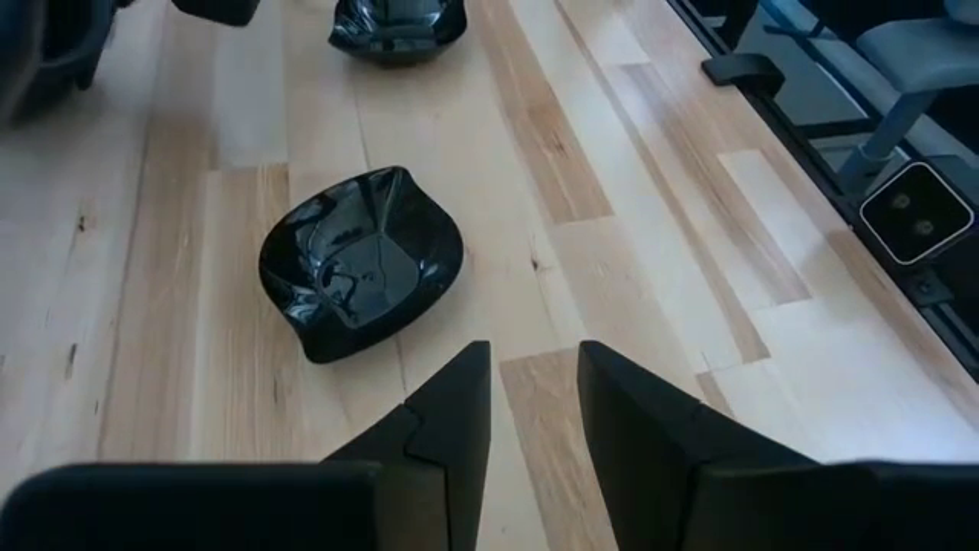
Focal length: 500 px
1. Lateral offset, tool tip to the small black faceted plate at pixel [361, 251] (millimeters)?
72 millimeters left
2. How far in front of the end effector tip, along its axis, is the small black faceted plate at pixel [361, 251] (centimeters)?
12.7 centimeters
